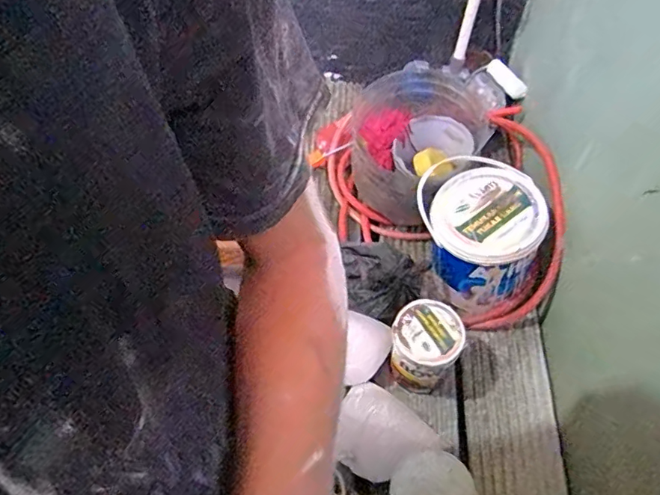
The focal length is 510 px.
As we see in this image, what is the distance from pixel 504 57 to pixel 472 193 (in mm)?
418

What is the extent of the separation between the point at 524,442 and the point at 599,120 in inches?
28.71

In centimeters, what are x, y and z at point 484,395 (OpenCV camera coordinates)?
(25.6, 24.6, 84.9)

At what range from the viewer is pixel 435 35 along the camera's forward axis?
107.2 centimetres

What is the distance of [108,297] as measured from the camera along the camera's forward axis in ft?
0.901

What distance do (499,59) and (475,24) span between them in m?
0.087

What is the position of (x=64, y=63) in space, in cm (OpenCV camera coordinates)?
(-11.4, -8.0, 22.1)

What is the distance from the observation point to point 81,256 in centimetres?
26.6

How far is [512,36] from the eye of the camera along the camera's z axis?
104.9cm

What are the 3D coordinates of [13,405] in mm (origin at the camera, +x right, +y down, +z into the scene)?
(-159, 80, 259)

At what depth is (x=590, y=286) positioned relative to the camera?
770 mm

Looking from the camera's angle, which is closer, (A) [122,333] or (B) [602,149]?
(A) [122,333]

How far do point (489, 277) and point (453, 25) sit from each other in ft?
1.783

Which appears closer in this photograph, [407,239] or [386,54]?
[407,239]

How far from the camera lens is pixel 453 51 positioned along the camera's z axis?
1.073m

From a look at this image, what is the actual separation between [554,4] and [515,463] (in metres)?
0.838

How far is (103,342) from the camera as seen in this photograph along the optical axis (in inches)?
10.82

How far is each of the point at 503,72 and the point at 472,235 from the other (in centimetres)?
45.1

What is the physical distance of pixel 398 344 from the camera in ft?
2.491

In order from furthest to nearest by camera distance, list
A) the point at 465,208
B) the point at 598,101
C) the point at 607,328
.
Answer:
the point at 598,101
the point at 465,208
the point at 607,328

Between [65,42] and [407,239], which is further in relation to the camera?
[407,239]

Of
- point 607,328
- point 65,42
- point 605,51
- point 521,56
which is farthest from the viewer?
point 521,56

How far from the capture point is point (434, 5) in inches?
40.69
